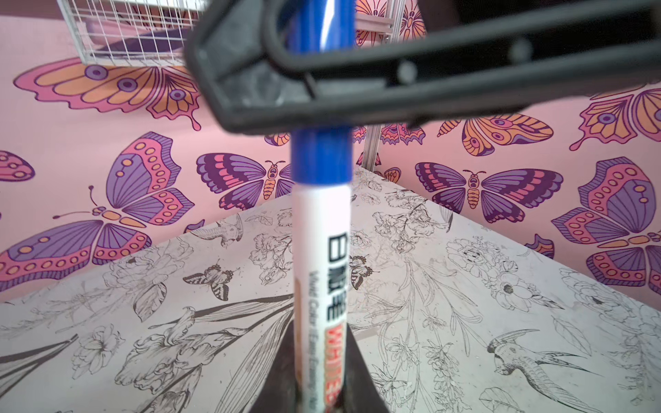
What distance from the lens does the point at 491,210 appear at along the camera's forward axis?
61.3 cm

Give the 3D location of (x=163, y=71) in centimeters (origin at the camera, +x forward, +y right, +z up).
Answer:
(39.3, -26.0, 20.7)

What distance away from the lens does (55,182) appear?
1.183ft

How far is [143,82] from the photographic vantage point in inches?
15.08

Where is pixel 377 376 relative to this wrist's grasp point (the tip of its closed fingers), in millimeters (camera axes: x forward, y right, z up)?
(214, 80, -166)

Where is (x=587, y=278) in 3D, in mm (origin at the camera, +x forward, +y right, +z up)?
(465, 542, -145)

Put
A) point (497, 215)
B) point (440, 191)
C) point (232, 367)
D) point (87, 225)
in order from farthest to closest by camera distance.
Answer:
point (440, 191) → point (497, 215) → point (87, 225) → point (232, 367)

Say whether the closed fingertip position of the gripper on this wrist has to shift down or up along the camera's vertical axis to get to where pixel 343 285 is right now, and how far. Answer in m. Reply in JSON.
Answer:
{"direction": "up", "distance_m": 0.032}

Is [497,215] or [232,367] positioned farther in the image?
[497,215]

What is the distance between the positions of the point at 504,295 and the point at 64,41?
2.569 ft

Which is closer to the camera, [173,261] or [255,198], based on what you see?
[173,261]

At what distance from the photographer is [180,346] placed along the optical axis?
324mm

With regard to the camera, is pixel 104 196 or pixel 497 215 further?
pixel 497 215

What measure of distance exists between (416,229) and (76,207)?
67.2 centimetres

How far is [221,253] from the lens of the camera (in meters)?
0.469

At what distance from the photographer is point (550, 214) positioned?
0.526 metres

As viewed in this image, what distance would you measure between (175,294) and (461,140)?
0.730m

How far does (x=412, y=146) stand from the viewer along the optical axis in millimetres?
729

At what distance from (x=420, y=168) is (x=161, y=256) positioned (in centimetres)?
71.5

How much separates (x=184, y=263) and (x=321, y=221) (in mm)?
480

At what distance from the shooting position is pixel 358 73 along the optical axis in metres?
0.036

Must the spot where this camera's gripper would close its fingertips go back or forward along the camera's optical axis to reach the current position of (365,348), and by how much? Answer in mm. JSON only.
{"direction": "forward", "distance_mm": 242}

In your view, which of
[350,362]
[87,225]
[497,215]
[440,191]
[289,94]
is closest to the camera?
[289,94]

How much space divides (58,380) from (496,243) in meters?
0.787

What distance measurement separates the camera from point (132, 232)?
0.456 metres

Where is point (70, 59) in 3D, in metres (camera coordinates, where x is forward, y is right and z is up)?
(0.323, -0.345, 0.187)

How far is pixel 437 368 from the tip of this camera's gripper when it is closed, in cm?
32.4
